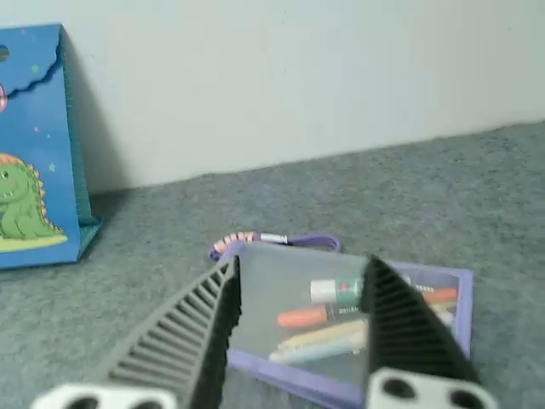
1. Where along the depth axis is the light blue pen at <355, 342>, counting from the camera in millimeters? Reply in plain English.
In camera coordinates, the light blue pen at <355, 342> has a depth of 298 millimeters.
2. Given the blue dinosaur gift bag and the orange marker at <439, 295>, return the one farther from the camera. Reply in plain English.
In terms of distance to the camera, between the blue dinosaur gift bag and the orange marker at <439, 295> the larger belongs to the blue dinosaur gift bag.
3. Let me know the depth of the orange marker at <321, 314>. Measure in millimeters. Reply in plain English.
The range from the camera to the orange marker at <321, 314> is 323 millimeters.
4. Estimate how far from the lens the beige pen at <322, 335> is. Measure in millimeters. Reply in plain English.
The range from the camera to the beige pen at <322, 335> is 308 millimeters.
